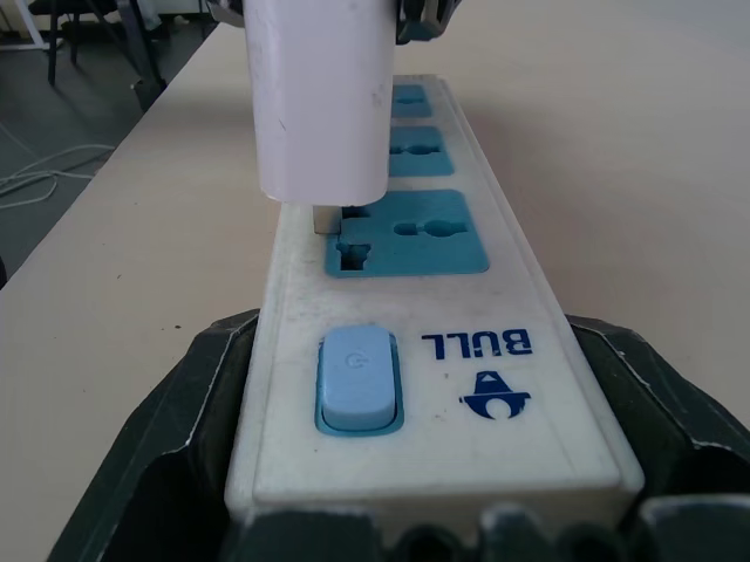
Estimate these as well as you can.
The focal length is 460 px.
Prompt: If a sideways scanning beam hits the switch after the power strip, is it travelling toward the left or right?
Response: Left

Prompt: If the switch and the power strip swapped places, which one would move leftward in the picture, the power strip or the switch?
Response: The power strip

